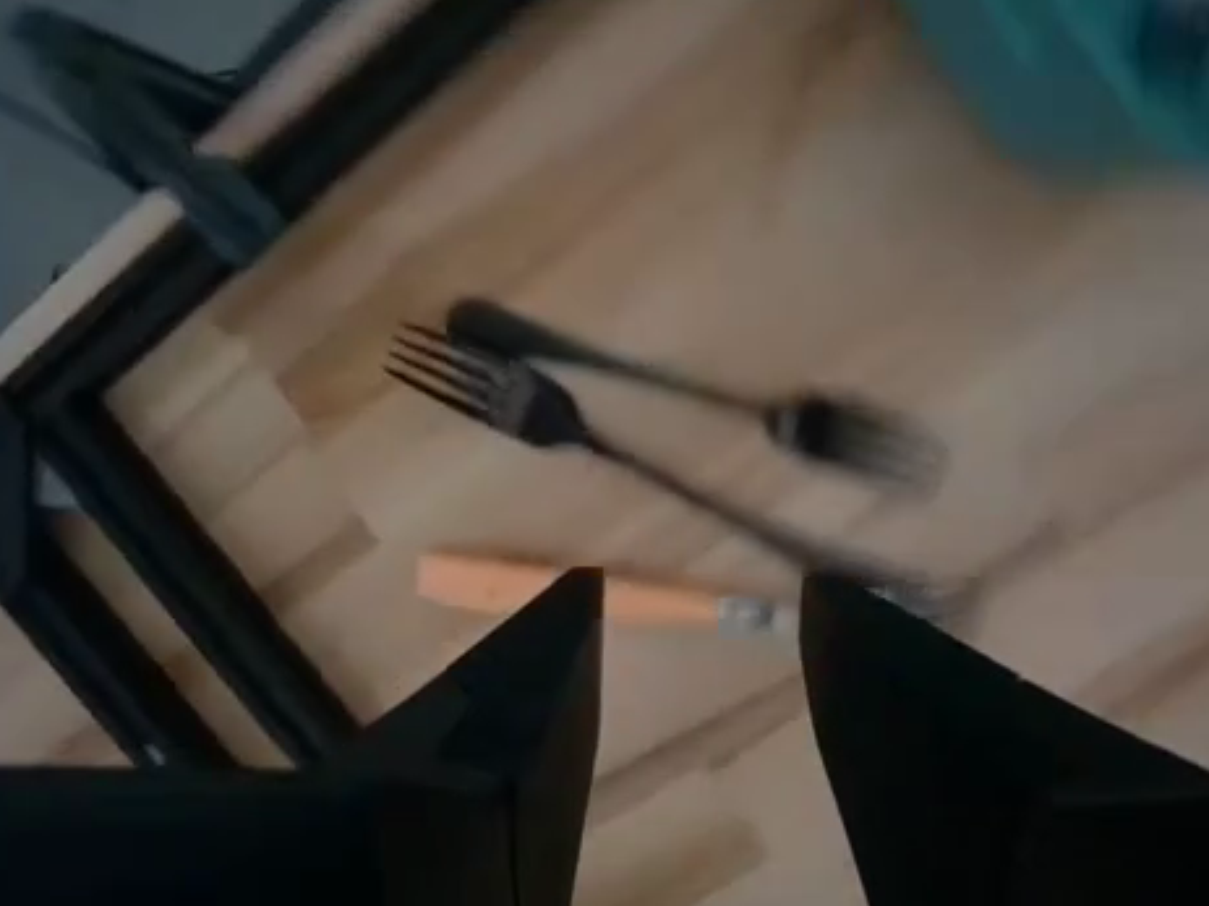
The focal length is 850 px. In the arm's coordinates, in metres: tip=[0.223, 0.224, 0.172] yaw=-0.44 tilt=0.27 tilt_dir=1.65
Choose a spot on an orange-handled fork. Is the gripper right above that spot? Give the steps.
Orange-handled fork: at (656, 604)
Where the gripper would land: (747, 465)
Gap right in the picture ~ -0.031 m
Gap up in the picture ~ -0.051 m
Picture right, in the arm's axes = (cos(yaw), sin(yaw)) = (cos(-0.44), sin(-0.44)) = (0.905, -0.426)
Picture up, in the arm's axes = (-sin(yaw), cos(yaw)) = (0.426, 0.905)
Move = gap right * picture right + gap up * picture up = -0.031 * (0.905, -0.426) + (-0.051) * (0.426, 0.905) = (-0.050, -0.033) m
Target = tip + move = (0.223, 0.224) + (-0.050, -0.033) = (0.173, 0.191) m
Length of the move = sqrt((-0.050)**2 + (-0.033)**2) = 0.060 m
Lined up (within 0.02 m)? 0.060 >= 0.02, so no
